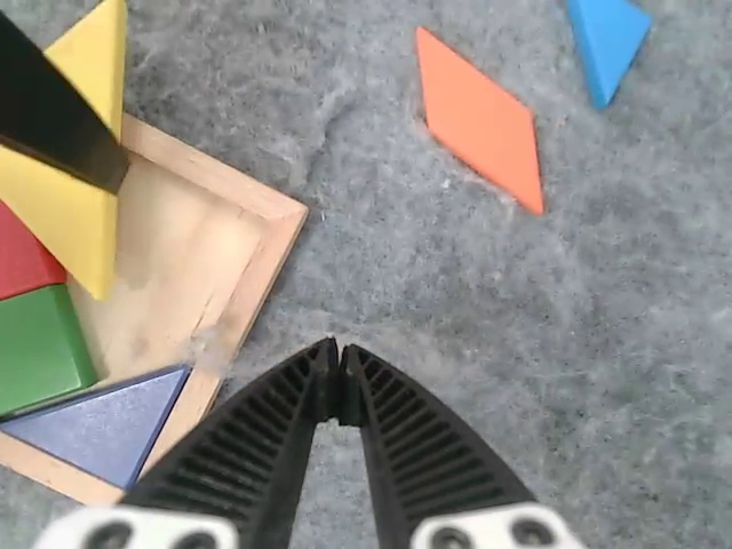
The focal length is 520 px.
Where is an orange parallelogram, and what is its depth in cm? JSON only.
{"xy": [480, 113], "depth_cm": 17.7}
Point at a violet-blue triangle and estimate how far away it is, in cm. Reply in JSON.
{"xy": [109, 422], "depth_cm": 17.6}
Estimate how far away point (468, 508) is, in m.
0.080
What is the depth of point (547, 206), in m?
0.184
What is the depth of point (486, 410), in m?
0.185
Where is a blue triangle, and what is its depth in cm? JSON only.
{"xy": [605, 40], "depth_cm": 17.9}
